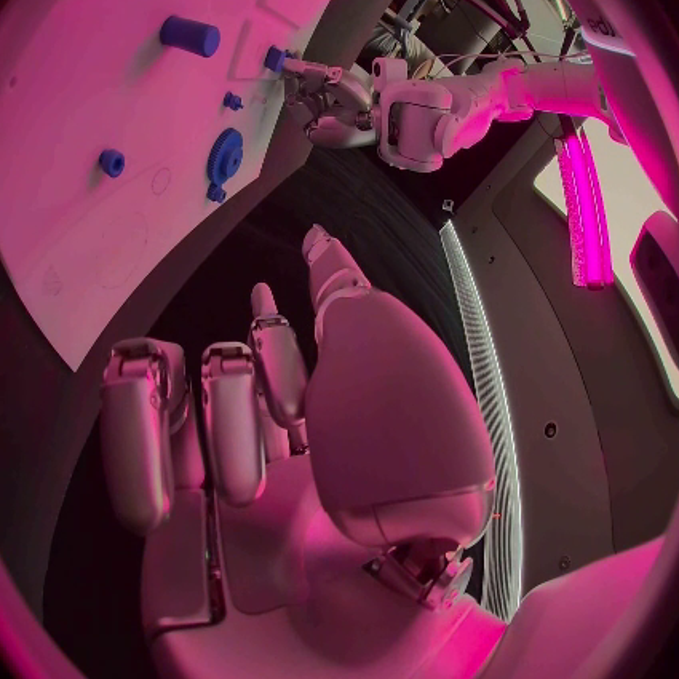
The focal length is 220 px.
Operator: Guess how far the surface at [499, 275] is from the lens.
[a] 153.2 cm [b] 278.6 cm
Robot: [a]
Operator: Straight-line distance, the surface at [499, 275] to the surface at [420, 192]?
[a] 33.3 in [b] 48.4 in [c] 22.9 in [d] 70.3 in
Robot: [b]
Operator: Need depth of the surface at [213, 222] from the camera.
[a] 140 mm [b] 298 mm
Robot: [b]
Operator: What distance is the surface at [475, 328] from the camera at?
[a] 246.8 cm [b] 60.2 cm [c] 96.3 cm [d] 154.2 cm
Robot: [d]
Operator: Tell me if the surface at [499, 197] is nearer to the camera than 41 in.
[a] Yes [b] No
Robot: [b]
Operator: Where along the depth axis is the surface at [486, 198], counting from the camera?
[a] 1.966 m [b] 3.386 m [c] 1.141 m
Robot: [a]
